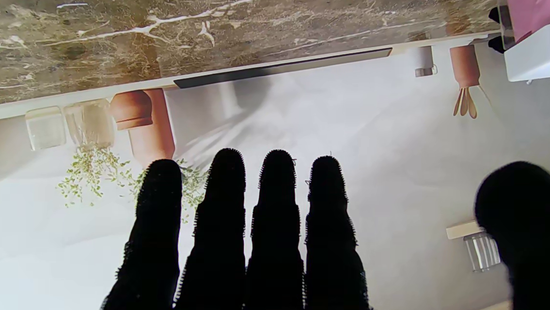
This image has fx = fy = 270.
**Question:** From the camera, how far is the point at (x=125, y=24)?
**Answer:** approx. 27.8cm

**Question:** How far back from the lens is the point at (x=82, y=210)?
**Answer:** approx. 52.0cm

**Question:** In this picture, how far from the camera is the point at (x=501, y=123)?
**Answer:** approx. 65.8cm

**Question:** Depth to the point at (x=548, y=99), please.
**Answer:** approx. 67.9cm

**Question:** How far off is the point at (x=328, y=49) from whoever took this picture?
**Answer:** approx. 48.8cm

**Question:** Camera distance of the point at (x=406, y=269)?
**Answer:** approx. 61.0cm

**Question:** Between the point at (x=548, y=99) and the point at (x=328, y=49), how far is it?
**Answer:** approx. 64.1cm

